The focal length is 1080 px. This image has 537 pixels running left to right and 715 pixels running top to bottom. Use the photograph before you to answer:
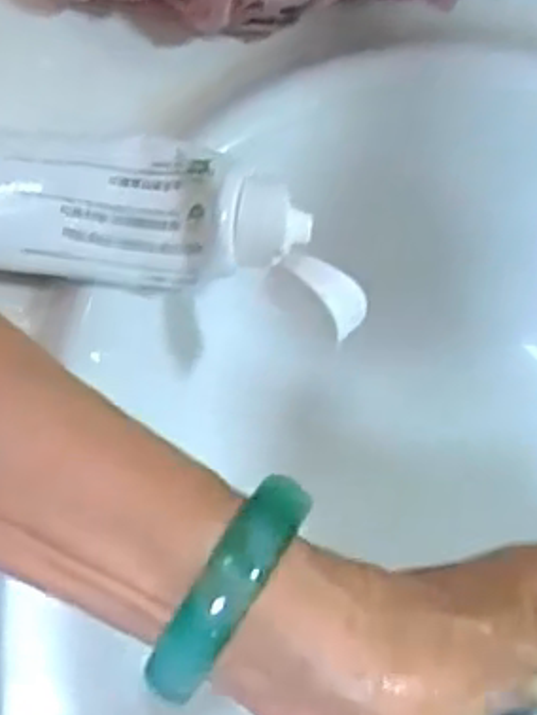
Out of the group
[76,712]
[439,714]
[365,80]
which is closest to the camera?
[439,714]

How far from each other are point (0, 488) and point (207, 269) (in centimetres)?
13.3

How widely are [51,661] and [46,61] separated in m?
0.219

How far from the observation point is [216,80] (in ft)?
1.330

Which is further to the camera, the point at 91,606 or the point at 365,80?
the point at 365,80

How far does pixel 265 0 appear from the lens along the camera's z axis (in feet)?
1.247

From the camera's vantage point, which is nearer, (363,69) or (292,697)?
(292,697)

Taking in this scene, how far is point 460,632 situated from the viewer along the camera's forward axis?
0.259 meters

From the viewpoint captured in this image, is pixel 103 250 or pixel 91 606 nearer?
pixel 91 606

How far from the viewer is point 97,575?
26.3cm

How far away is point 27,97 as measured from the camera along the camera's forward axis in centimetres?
39.4

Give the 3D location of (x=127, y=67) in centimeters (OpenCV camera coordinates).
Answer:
(-5.3, -10.8, 40.4)

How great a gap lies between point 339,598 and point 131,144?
0.619 ft

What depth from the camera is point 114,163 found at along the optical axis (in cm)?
37.4

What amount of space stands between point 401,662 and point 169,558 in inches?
2.37

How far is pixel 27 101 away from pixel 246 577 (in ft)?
0.699

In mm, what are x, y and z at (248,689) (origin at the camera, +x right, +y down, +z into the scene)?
(-5, 82, 265)

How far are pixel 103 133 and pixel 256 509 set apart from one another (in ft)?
0.574

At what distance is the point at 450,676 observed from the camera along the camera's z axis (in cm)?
25.5

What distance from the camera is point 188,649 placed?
10.22 inches

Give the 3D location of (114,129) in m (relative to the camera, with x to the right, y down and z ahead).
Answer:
(-0.055, -0.081, 0.382)

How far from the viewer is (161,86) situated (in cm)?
39.9

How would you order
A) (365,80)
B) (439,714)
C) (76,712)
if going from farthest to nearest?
(365,80), (76,712), (439,714)
